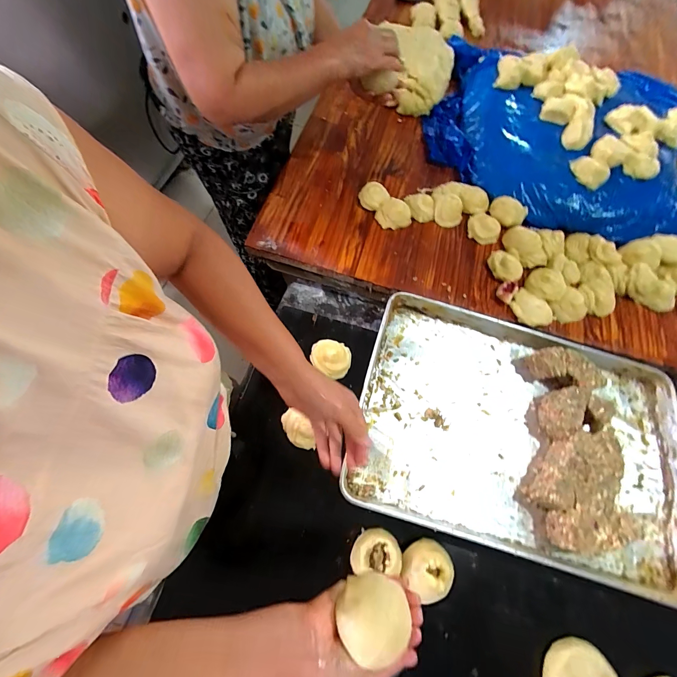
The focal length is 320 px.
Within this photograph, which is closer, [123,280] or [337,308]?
[123,280]

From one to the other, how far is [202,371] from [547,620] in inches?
25.90

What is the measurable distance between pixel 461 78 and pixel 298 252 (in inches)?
33.37

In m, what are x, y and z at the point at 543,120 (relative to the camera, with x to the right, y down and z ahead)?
(0.543, -0.577, 0.817)

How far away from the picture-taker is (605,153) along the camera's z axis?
0.733m

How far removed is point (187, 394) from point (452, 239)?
680mm

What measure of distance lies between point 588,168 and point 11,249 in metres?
1.032

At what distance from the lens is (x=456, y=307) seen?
0.661m

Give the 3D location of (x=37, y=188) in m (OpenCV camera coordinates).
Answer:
(-0.154, -0.077, 0.168)

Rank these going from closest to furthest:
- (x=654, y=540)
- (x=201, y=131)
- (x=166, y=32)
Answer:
(x=166, y=32), (x=654, y=540), (x=201, y=131)

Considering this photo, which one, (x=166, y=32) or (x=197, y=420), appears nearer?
(x=197, y=420)

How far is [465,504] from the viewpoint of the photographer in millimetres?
570

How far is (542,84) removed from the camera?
32.84 inches

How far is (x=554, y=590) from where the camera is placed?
1.740 feet

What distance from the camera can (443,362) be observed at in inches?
26.31

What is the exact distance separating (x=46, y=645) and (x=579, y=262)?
98.8cm

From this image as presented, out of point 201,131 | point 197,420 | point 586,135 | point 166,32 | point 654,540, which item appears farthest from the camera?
point 586,135

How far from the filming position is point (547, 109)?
0.803 m

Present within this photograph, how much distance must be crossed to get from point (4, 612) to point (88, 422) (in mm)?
98

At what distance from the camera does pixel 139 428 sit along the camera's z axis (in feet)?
0.832

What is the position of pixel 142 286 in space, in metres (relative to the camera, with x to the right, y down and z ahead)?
(-0.142, -0.038, 0.237)

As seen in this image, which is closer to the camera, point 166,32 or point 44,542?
point 44,542

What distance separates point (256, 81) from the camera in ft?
1.679
